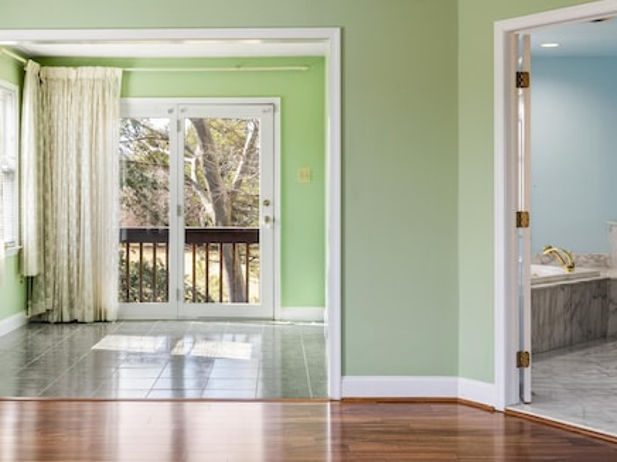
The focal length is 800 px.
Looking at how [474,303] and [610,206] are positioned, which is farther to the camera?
[610,206]

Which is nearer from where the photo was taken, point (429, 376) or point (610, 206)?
point (429, 376)

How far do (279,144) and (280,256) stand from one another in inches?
41.2

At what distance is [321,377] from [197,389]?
0.84 metres

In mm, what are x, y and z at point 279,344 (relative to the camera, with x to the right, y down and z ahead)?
(-231, 892, 6357)

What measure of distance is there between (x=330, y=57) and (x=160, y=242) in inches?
134

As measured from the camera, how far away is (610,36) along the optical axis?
658 cm

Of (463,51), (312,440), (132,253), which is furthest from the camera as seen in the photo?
(132,253)

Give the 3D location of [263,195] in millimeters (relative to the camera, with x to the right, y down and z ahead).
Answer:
(-419, -332, 7493)

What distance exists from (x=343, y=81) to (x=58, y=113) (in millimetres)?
3563

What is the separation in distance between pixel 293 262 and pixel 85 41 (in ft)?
11.2

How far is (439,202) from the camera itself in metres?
4.75

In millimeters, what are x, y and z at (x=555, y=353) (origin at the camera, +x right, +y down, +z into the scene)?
(1875, 935, 6267)

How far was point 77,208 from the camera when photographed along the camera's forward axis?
23.7 ft

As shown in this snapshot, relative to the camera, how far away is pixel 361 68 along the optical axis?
4.69m

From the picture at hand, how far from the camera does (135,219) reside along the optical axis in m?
7.49

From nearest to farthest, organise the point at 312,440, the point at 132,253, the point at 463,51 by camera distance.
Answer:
the point at 312,440
the point at 463,51
the point at 132,253

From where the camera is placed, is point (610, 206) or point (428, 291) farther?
point (610, 206)

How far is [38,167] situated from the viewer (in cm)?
711

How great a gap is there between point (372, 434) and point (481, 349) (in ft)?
3.10

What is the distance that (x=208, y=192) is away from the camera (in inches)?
295

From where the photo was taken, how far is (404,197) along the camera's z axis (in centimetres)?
473

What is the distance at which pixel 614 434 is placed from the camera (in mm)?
4154
